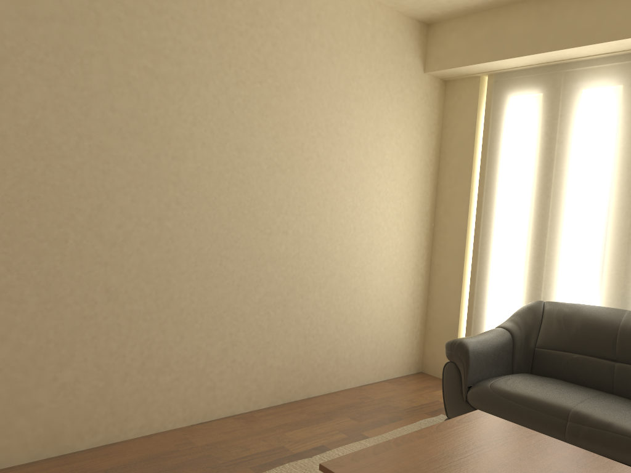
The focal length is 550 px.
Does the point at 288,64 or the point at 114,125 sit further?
the point at 288,64

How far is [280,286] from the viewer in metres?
3.79

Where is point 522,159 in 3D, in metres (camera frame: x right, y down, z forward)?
(1.60, -0.60, 4.22)

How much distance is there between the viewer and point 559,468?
2.12m

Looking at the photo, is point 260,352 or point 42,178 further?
point 260,352

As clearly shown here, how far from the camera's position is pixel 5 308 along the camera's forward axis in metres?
2.69

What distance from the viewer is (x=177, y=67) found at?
3.16 m

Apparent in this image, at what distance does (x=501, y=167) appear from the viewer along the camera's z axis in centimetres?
435

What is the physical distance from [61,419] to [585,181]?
3651 millimetres

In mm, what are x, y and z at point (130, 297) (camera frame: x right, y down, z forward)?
(-1050, 348, 3099)

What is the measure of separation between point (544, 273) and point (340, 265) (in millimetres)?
1518

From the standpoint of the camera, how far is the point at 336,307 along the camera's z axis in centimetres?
417

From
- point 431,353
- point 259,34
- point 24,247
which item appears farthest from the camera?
point 431,353

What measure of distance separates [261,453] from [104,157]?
1864mm

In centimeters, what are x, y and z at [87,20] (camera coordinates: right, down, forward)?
(-118, -112, 282)

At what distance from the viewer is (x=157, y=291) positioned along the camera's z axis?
3205mm

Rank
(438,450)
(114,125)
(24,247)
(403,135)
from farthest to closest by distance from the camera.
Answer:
(403,135), (114,125), (24,247), (438,450)

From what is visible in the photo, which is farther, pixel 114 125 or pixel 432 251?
pixel 432 251

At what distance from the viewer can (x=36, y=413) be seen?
283 cm

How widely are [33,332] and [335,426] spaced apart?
6.26 ft

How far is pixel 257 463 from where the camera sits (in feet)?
9.81

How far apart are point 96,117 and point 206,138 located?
2.17ft

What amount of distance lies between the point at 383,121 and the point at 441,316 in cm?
177
